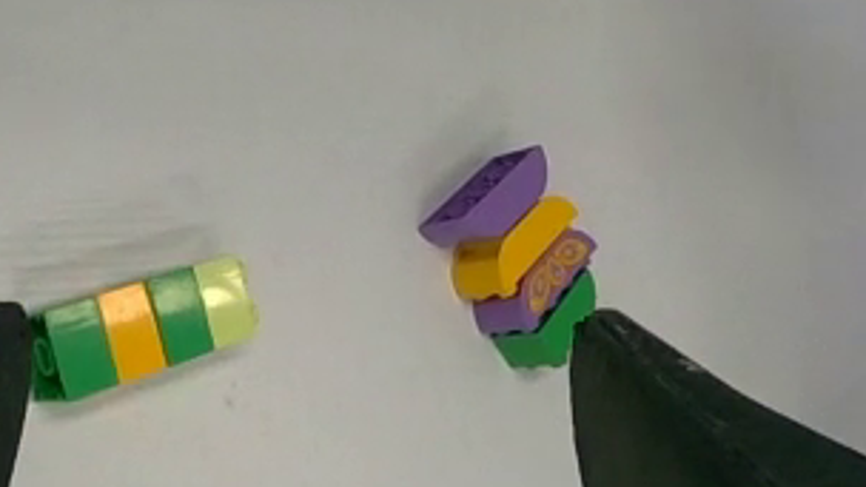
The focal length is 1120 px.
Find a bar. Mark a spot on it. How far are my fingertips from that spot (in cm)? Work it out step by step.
Where the fingertips would meet: pixel (292, 330), depth ~ 14.9 cm
Bar: pixel (143, 328), depth ~ 38.4 cm
Ahead = object depth - fingertip depth = 38.4 - 14.9 = 23.5 cm
Right of the fingertips ~ -6.0 cm
Down from the fingertips ~ 2.6 cm
Total distance = sqrt(ahead**2 + right**2 + down**2) = sqrt(23.5**2 + (-6.0)**2 + 2.6**2) = 24.4 cm
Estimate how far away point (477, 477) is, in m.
0.50
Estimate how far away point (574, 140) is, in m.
0.58
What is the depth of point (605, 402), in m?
0.13
